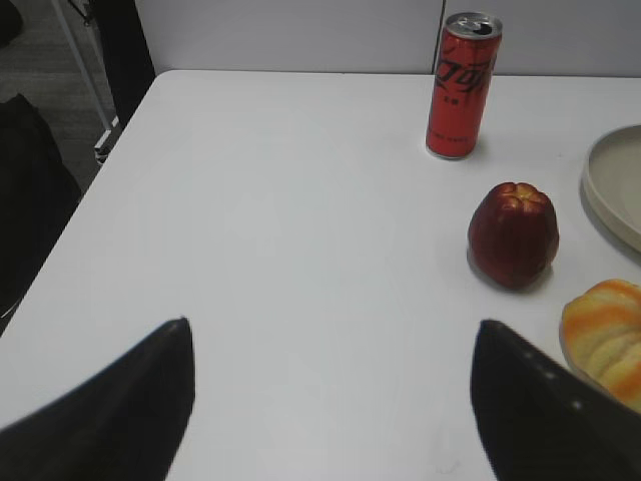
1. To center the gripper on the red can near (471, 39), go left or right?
Right, as far as I can tell.
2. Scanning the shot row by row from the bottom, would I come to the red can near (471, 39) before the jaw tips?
No.
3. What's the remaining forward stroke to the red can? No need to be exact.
388 millimetres more.
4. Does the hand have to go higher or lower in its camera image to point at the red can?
Looks like up.
